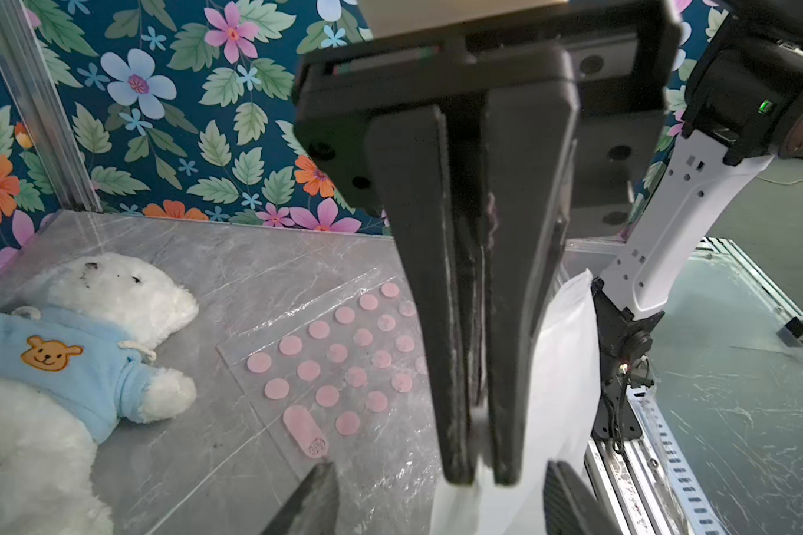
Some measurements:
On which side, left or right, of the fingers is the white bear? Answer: Left.
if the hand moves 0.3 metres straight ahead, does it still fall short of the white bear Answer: No.
